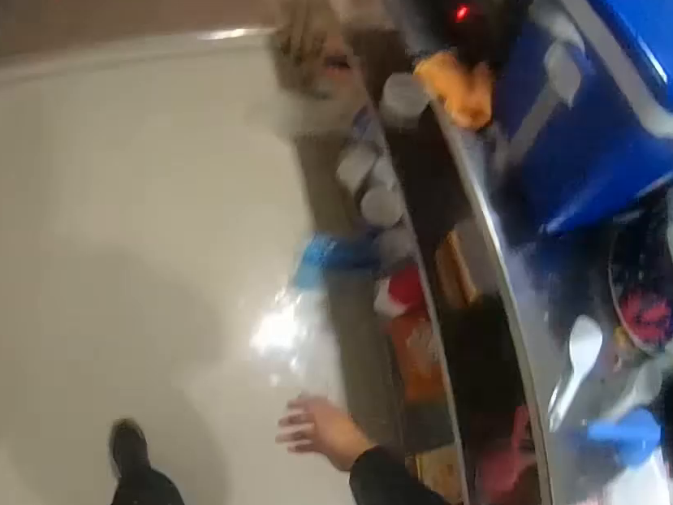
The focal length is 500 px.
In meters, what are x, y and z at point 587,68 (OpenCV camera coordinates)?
(0.378, -0.249, 0.618)

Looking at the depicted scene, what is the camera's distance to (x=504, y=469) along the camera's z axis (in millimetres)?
980

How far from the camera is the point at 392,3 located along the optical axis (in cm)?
106.6

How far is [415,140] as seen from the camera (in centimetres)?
122.1

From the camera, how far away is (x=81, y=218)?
68.46 inches

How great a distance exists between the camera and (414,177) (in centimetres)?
122.0

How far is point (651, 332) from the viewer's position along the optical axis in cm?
75.3

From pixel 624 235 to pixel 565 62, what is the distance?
0.982 ft

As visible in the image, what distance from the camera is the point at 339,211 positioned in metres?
1.641

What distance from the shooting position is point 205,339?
1.724m

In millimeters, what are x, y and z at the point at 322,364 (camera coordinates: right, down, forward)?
(-39, 368, 1631)

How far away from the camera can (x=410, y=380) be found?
1.466 metres

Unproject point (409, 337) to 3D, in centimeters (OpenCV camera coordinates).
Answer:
(22.3, 25.0, 146.6)
